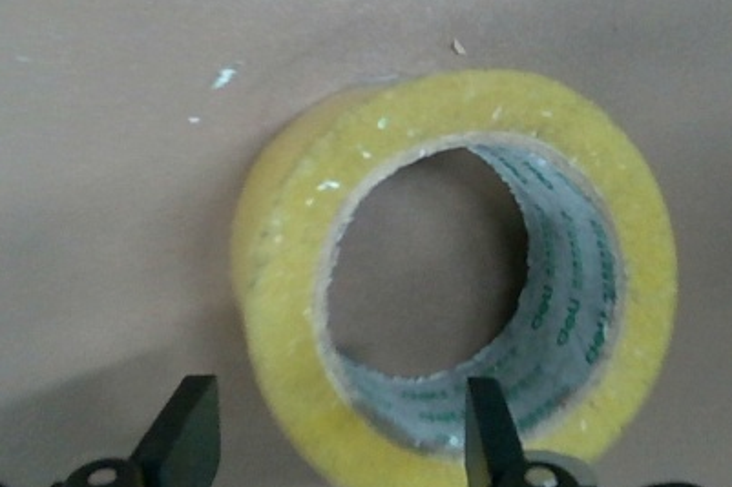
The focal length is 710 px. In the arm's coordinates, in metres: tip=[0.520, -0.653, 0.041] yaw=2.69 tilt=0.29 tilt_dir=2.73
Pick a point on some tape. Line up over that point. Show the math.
Tape: at (597, 201)
Going straight down, the gripper lands at: (339, 439)
Error right in the image ≈ 0.068 m
Error up in the image ≈ 0.052 m
Image right, in the arm's axes = (cos(yaw), sin(yaw)) = (cos(2.69), sin(2.69)) = (-0.900, 0.436)
Image up, in the arm's axes = (-sin(yaw), cos(yaw)) = (-0.436, -0.900)
Move = error right × image right + error up × image up = 0.068 × (-0.900, 0.436) + 0.052 × (-0.436, -0.900) = (-0.084, -0.017) m
Target = tip + move = (0.520, -0.653) + (-0.084, -0.017) = (0.436, -0.670) m
Distance to move = √((-0.084)² + (-0.017)²) = 0.086 m
Lined up before the move (within 0.02 m)? 0.086 ≥ 0.02, so no
